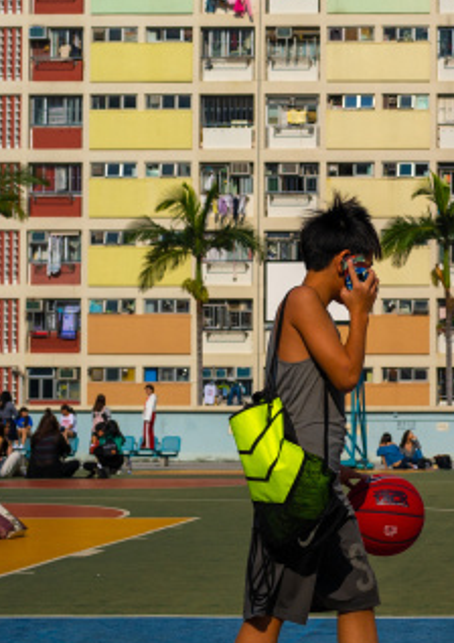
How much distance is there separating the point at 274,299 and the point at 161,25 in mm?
12682

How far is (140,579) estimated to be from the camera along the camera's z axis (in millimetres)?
14522

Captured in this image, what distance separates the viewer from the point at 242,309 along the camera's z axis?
69143 mm

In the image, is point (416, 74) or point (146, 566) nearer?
point (146, 566)

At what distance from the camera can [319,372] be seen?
672 centimetres

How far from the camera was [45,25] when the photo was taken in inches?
2745

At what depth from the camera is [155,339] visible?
225 ft

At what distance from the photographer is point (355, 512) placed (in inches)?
291

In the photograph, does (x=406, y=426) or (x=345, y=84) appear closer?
(x=406, y=426)

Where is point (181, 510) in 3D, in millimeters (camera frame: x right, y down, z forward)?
(-651, 2705, 24390)

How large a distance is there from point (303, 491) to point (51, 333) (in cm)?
6303

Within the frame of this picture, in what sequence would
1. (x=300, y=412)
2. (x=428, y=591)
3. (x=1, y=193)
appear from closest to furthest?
1. (x=300, y=412)
2. (x=428, y=591)
3. (x=1, y=193)

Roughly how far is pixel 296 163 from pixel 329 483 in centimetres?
6303

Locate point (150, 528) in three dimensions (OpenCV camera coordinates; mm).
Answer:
(-918, 2506, 20624)

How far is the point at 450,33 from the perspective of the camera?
6888cm

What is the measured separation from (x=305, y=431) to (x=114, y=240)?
207 feet

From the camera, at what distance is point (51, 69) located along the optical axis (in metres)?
69.9

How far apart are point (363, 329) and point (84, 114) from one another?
6407 centimetres

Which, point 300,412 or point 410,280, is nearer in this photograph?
point 300,412

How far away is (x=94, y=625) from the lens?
37.6 ft

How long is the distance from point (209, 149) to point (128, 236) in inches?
246

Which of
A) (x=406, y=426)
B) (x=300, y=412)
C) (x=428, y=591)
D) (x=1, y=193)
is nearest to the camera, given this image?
(x=300, y=412)

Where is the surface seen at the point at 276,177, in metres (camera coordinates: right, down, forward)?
(2.04, -5.92, 69.20)
